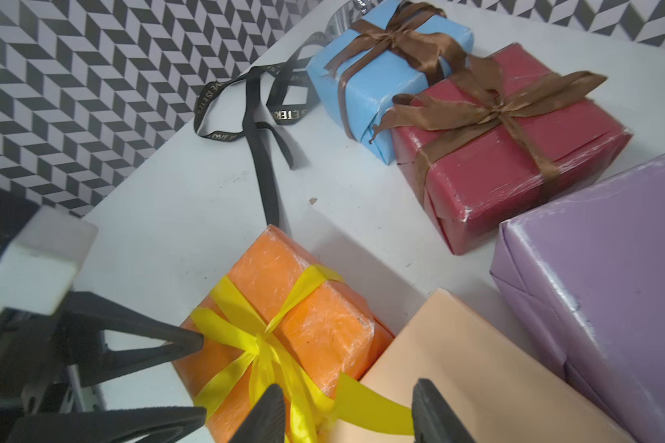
With respect to the image's vertical axis, is the yellow ribbon near column 361, row 407 displaced down or up from the orange box near column 334, row 337?
down
Judging by the photo, are the gripper fingertips left of the yellow ribbon near column 361, row 407 or right of it?
left
